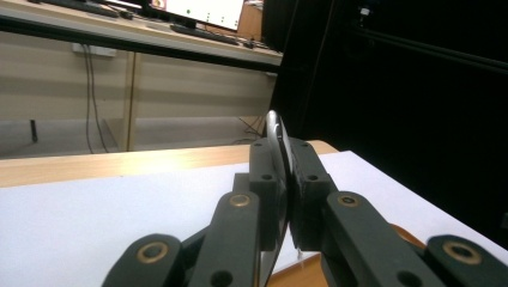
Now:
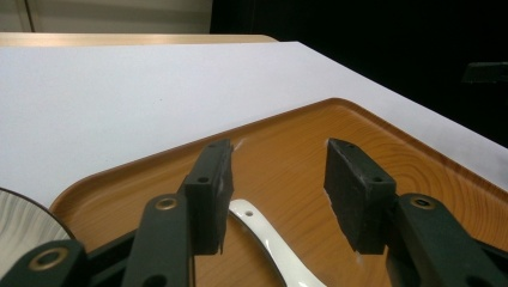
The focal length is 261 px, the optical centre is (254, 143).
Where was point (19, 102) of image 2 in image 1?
[170, 224]
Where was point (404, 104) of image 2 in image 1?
[453, 227]
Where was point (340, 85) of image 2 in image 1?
[391, 203]
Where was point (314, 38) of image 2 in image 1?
[362, 132]
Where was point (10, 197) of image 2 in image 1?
out of view
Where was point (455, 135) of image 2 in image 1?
out of view
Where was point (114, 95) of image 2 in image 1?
hidden
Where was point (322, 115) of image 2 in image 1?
hidden
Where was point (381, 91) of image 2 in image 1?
[430, 210]
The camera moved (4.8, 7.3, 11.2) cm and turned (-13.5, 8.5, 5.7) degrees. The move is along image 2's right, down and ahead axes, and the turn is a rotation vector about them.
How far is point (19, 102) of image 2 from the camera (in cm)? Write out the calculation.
In image 1: (170, 224)
Lens distortion: small
Corrected for the turn = (170, 224) rotated by (13.5, -8.5, -5.7) degrees = (136, 173)
Parallax in x = 136 − 19 = 117 px
Pixels from centre = 136 − 254 = -118 px
Depth = (focal length × move right − pixels from centre × move ahead) / parallax = (261 × 4.8 − (-118) × 11.2) / 117 = (1252.8 − (-1321.6)) / 117 = 2574.4 / 117 = 22.0 cm
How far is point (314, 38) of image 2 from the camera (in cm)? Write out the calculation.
In image 1: (362, 132)
Lens distortion: small
Corrected for the turn = (362, 132) rotated by (13.5, -8.5, -5.7) degrees = (318, 62)
Parallax in y = 62 − 38 = 24 px
Pixels from centre = 62 − 143 = -81 px
Depth = (focal length × move down − pixels from centre × move ahead) / parallax = (261 × 7.3 − (-81) × 11.2) / 24 = (1905.3 − (-907.2)) / 24 = 2812.5 / 24 = 117.2 cm
